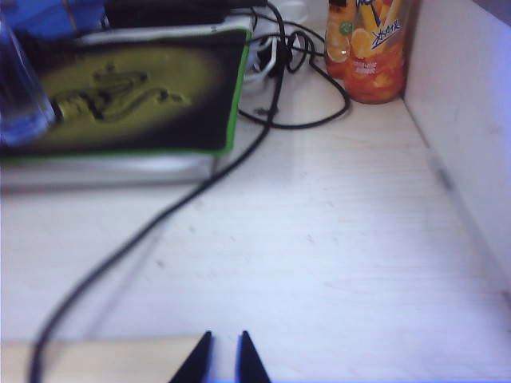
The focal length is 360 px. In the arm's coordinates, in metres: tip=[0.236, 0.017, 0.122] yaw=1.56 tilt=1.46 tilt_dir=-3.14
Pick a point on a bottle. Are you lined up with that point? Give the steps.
Bottle: at (375, 71)
Spot straight below the gripper: below the image
Gap right in the image ~ 0.118 m
Gap up in the image ~ 0.336 m
Image right, in the arm's axes = (cos(yaw), sin(yaw)) = (cos(1.56), sin(1.56)) = (0.011, 1.000)
Image up, in the arm's axes = (-sin(yaw), cos(yaw)) = (-1.000, 0.011)
Move = gap right * image right + gap up * image up = 0.118 * (0.011, 1.000) + 0.336 * (-1.000, 0.011) = (-0.335, 0.122) m
New position = tip + move = (0.236, 0.017) + (-0.335, 0.122) = (-0.099, 0.139) m
Distance to move = sqrt((-0.335)**2 + 0.122**2) = 0.357 m
Lined up (within 0.02 m)? 0.357 >= 0.02, so no
